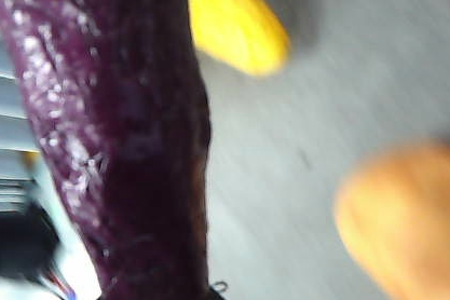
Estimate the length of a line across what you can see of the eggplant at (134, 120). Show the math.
True size: about 3.4 cm
Edge pixels: (44, 155), (205, 93)
Apparent size = sqrt((205 - 44)^2 + (155 - 93)^2) = 173 px
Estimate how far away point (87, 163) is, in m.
0.092
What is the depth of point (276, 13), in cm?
27.3
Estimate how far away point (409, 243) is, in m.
0.175
